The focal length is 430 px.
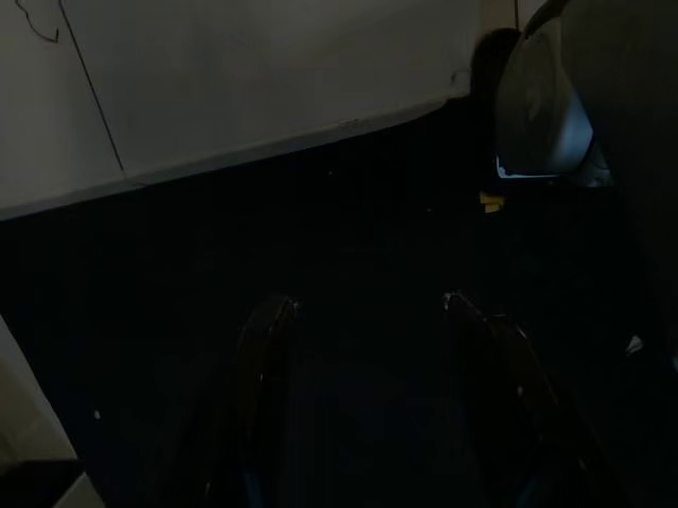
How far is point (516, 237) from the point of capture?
0.558 metres

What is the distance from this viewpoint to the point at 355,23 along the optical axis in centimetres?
50.7

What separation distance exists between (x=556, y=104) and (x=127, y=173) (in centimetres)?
56.0

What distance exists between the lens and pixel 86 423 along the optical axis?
770 mm

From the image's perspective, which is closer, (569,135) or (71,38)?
(569,135)

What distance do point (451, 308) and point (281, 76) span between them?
498 mm

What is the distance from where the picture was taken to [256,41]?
1.729ft

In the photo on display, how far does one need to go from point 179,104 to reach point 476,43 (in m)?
0.377

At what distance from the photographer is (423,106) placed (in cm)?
52.5

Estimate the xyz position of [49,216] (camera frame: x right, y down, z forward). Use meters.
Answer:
(-0.431, -0.054, 0.631)

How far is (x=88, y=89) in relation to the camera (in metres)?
0.575

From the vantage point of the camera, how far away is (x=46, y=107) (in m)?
0.591

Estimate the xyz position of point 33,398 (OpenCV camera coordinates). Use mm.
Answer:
(-553, 260, 769)

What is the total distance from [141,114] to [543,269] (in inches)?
22.51

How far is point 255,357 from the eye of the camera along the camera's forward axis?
78 mm

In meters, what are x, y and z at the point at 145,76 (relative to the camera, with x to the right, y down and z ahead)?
(-0.256, -0.230, 0.559)

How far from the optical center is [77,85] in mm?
576

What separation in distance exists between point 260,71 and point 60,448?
0.778m

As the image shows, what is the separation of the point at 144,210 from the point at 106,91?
0.534ft

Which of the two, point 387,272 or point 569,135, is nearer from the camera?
point 569,135
